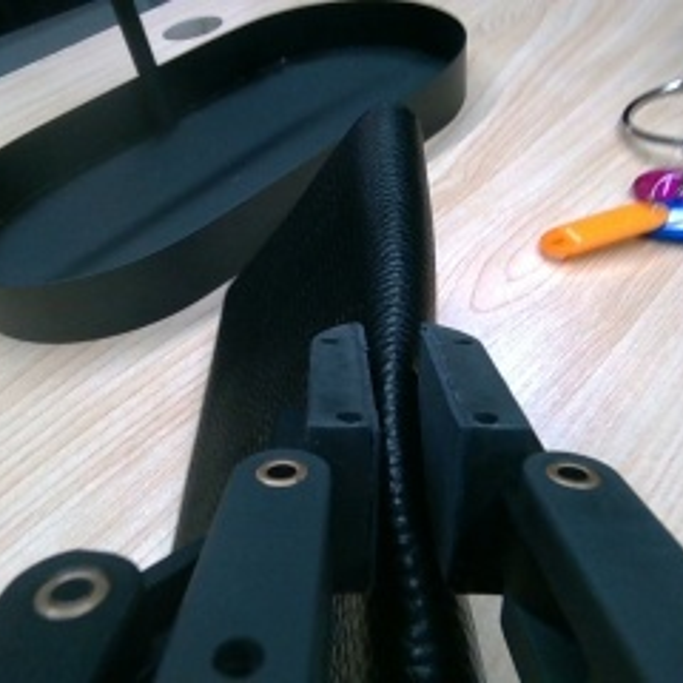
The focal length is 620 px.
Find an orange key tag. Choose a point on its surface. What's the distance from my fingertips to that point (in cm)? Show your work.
Where the fingertips would meet: at (383, 382), depth ≈ 11.4 cm
Orange key tag: at (621, 223), depth ≈ 23.1 cm
Forward = object depth - fingertip depth = 23.1 - 11.4 = 11.7 cm
Right of the fingertips ≈ 10.0 cm
Down from the fingertips ≈ -5.2 cm
Total distance = sqrt(forward^2 + right^2 + down^2) = sqrt(11.7^2 + 10.0^2 + (-5.2)^2) = 16.2 cm
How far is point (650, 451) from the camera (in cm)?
17.5
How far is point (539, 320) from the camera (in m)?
0.22
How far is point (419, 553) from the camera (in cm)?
8.6
